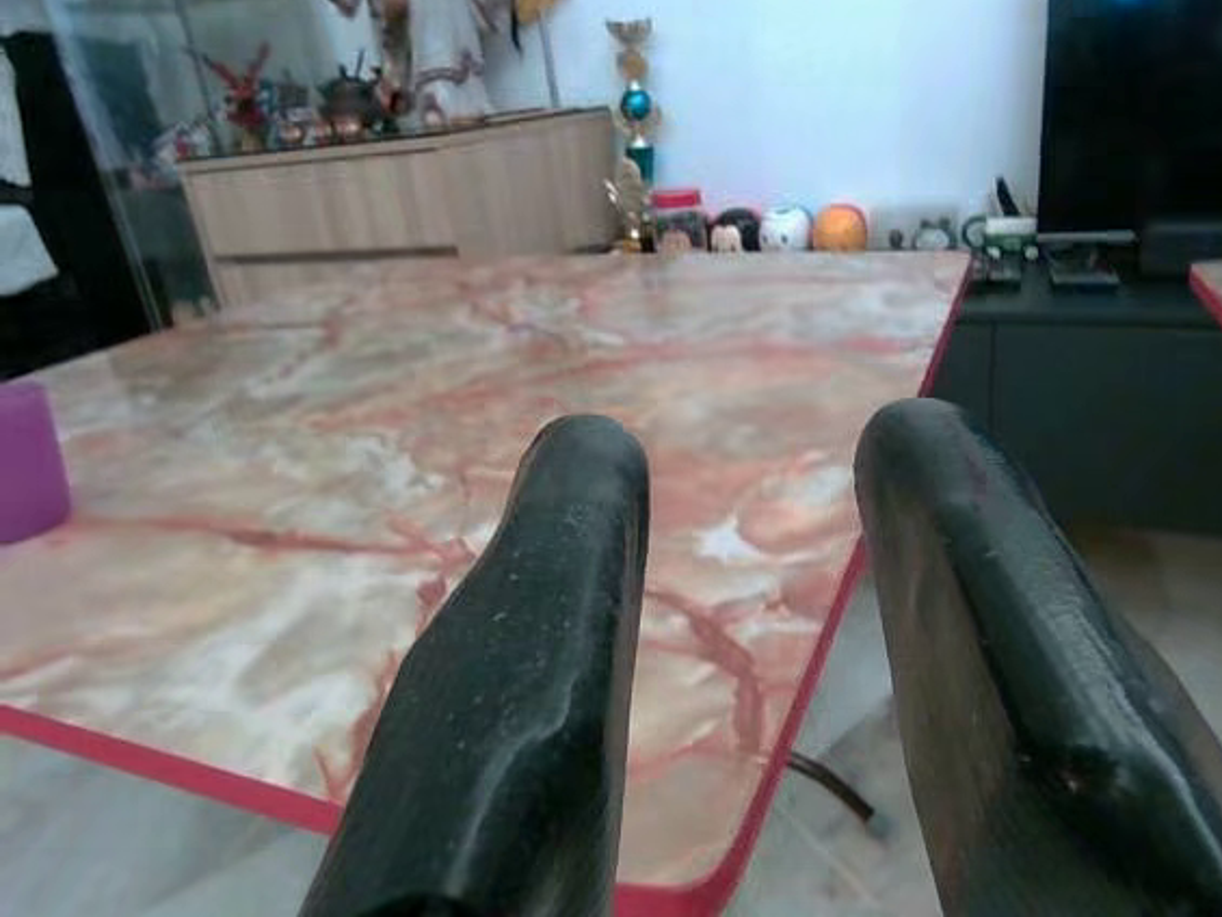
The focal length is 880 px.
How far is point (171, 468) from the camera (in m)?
0.600
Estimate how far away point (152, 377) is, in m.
0.830
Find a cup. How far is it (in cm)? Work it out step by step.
Position in the image: (35, 500)
Endpoints: (35, 383), (35, 535)
Size in the image = 535 − 383 = 152 px
True size ≈ 9.0 cm
Distance = focal length × true size ÷ size in the image = 880 × 9.0 ÷ 152 = 52.1 cm
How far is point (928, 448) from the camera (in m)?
0.091
